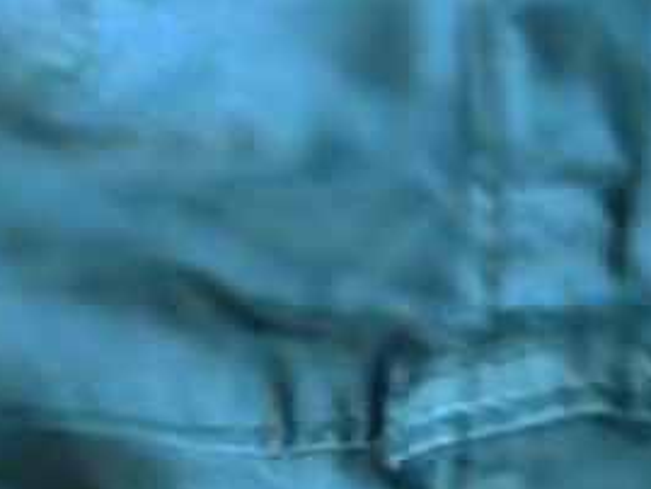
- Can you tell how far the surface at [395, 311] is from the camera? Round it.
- 12 cm.
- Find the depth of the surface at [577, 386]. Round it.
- 10 cm.
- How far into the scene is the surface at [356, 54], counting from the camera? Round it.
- 12 cm.
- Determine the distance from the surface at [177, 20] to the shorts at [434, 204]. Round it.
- 6 cm.
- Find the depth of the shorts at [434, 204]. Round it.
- 12 cm.
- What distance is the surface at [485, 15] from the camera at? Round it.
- 11 cm.
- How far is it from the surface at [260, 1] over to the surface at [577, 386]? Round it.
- 8 cm.
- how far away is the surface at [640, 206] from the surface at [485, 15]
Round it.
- 4 cm.
